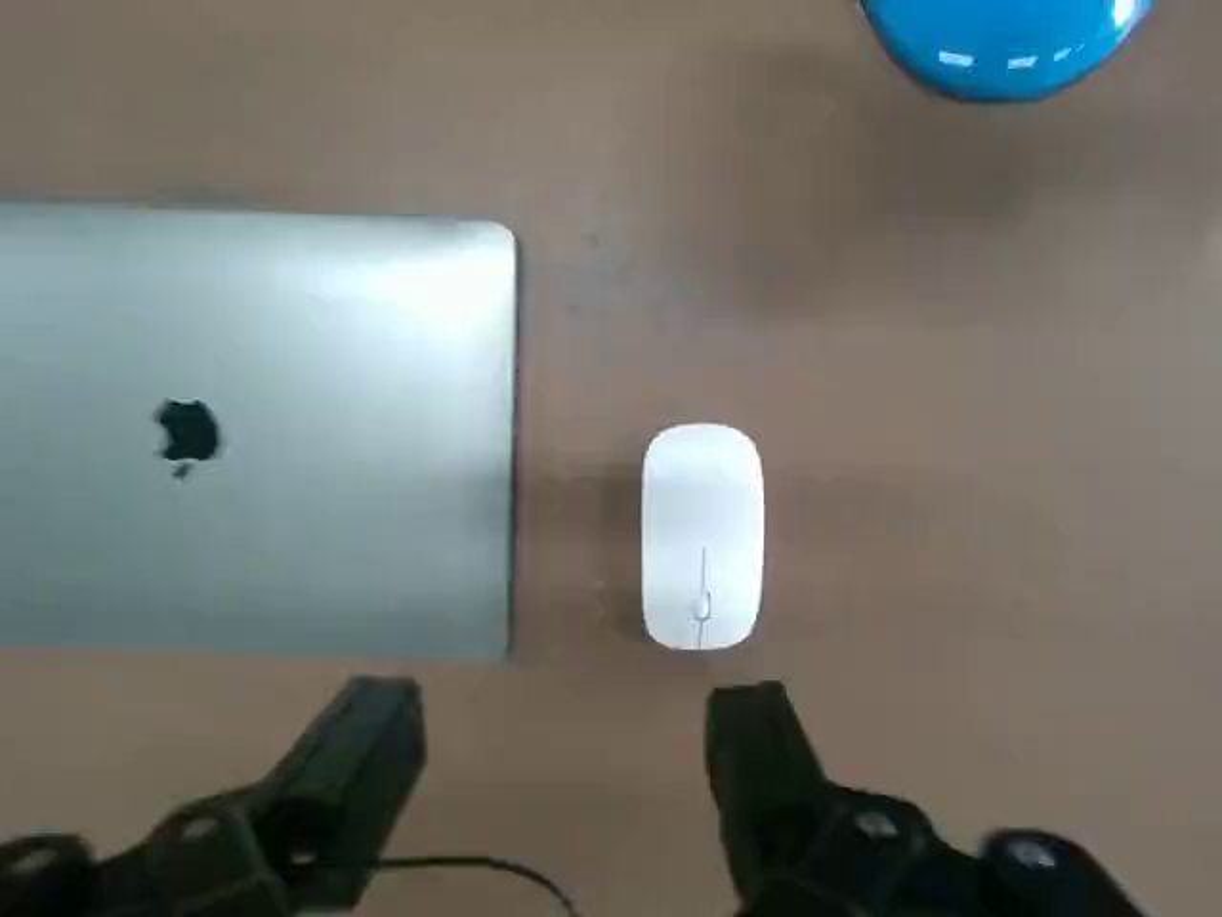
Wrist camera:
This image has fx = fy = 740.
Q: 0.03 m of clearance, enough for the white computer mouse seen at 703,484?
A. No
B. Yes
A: A
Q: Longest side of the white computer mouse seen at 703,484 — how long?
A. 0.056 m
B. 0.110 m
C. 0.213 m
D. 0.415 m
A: B
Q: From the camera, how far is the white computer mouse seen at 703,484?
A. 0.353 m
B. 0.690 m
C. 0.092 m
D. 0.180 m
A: A
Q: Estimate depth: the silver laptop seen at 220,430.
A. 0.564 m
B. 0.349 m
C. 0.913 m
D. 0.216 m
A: B
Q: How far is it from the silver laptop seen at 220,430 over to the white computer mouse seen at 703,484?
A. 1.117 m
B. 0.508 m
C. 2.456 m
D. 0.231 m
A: D
